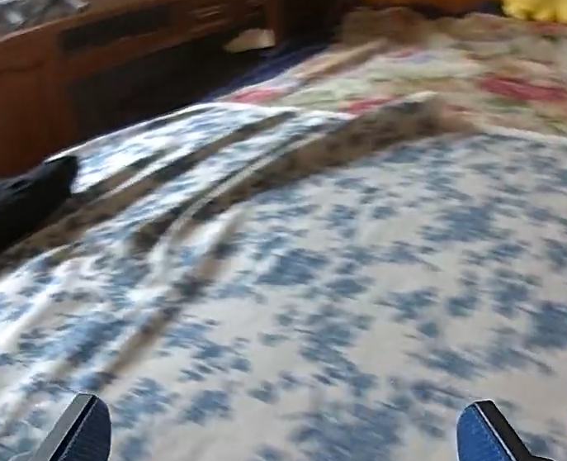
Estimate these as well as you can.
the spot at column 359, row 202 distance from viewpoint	0.557 m
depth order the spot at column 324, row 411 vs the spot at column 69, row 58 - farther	the spot at column 69, row 58
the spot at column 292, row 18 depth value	1.421 m
